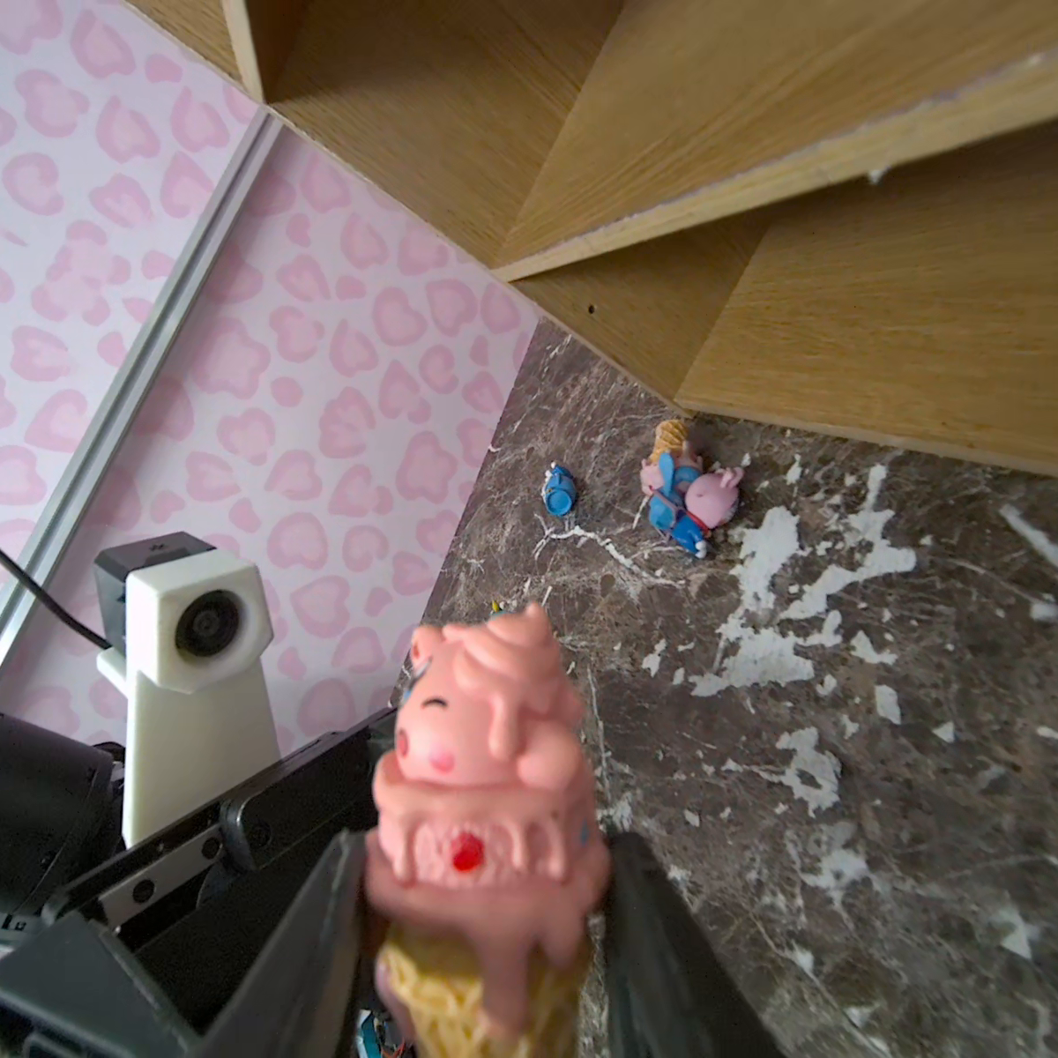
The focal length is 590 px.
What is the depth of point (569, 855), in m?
0.08
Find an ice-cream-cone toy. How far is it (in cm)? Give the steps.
Position in the image: (485, 850)
Endpoints: (372, 831), (598, 831)
Apparent size = 598 − 372 = 226 px
True size ≈ 3.1 cm
Depth = focal length × true size / apparent size = 590 × 3.1 / 226 = 8.1 cm
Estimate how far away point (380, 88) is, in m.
0.32
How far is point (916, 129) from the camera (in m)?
0.11
